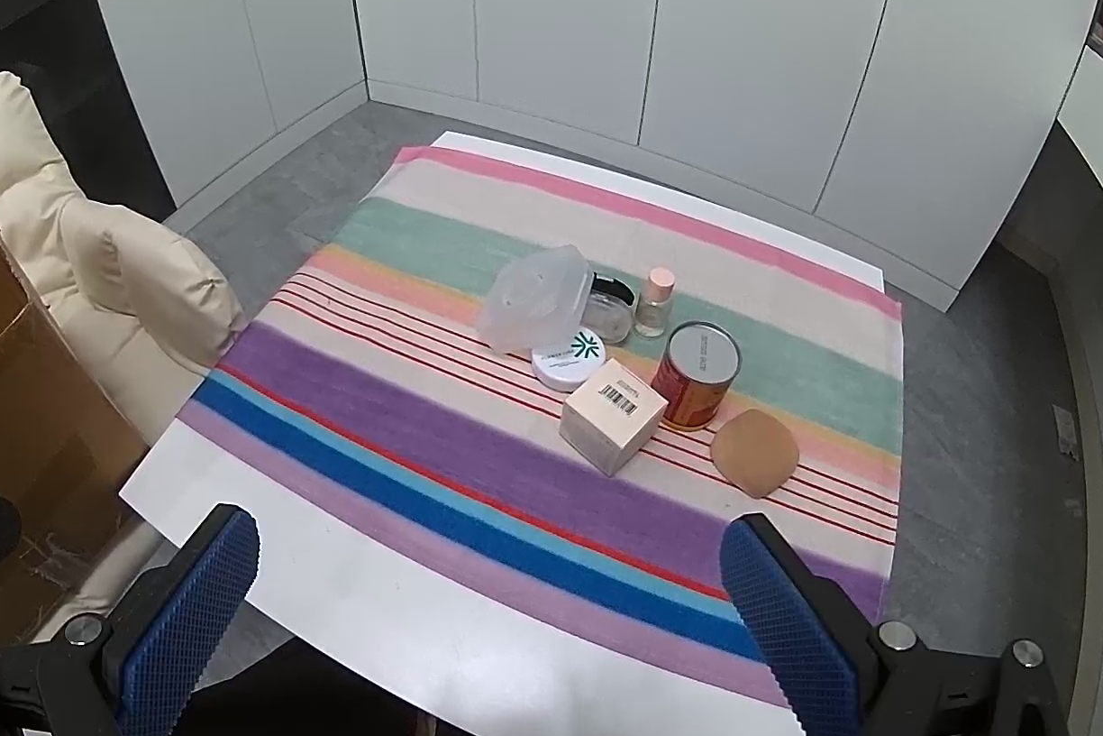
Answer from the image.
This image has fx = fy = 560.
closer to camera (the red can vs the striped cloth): the red can
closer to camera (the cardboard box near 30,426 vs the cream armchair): the cardboard box
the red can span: 8 centimetres
